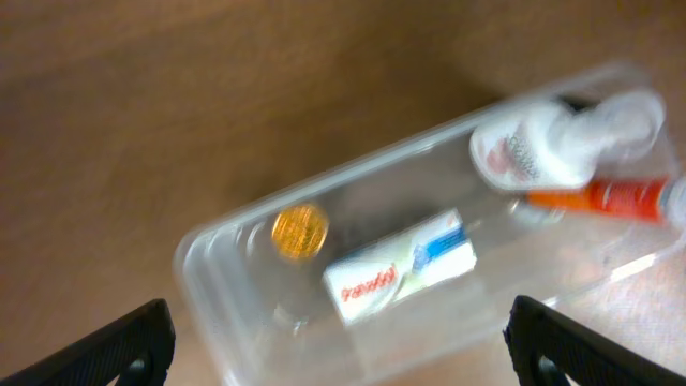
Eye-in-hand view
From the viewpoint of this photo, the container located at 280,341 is 0.317 meters away.
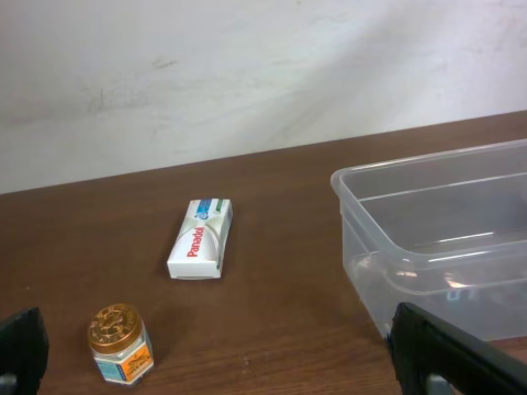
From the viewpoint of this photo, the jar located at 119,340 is 0.247 meters away.
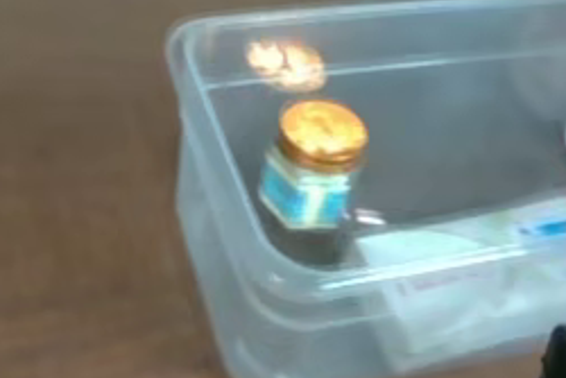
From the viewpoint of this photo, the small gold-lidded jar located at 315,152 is 0.320 meters away.
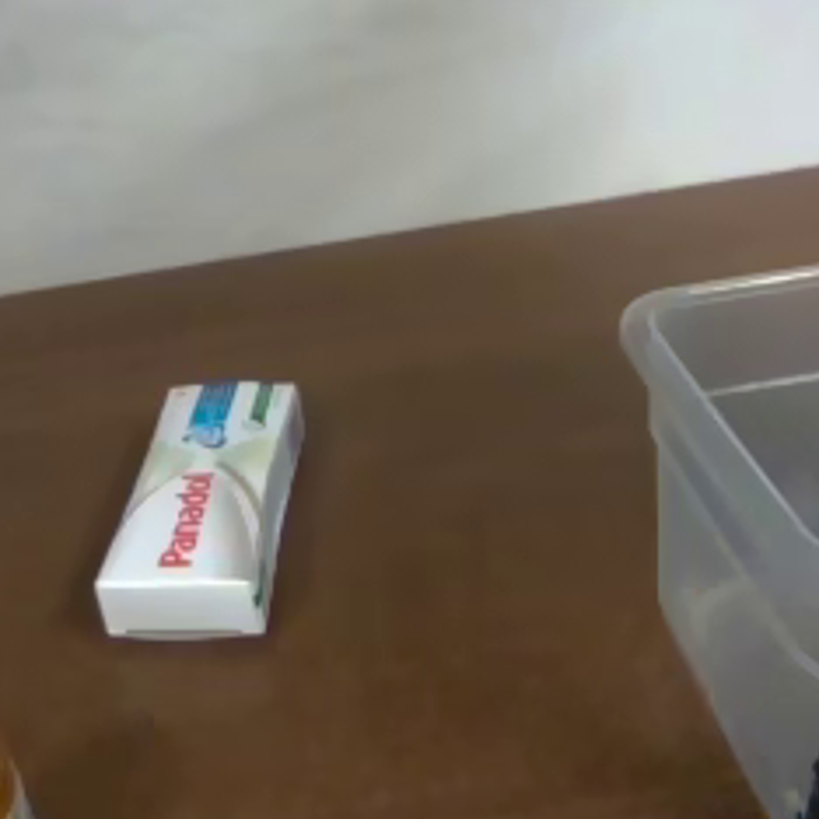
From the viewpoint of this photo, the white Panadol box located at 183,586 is 0.350 meters away.
